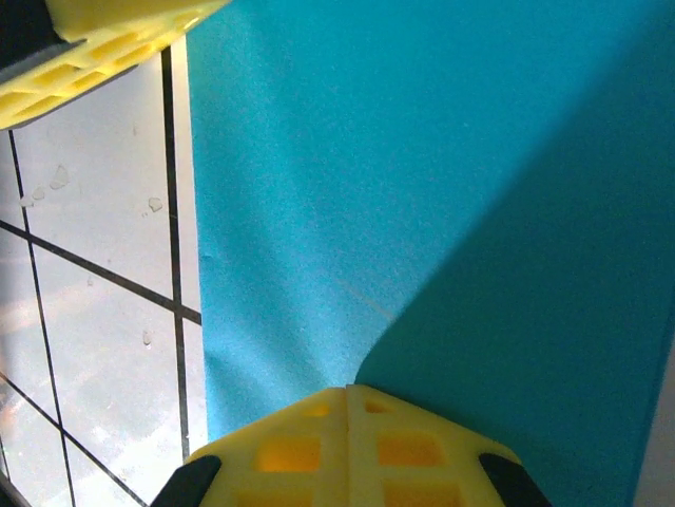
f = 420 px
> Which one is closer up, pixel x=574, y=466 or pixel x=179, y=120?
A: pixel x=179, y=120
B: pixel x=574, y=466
B
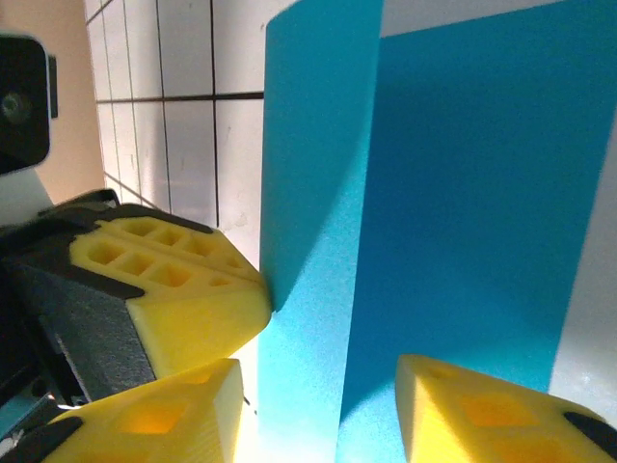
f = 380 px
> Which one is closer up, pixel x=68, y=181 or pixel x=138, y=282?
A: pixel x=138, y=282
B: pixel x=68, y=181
A
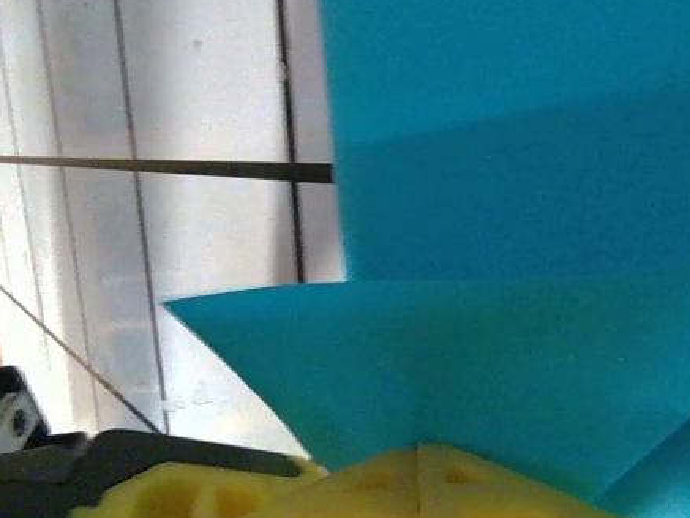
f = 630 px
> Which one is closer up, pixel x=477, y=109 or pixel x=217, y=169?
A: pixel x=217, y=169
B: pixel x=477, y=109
B
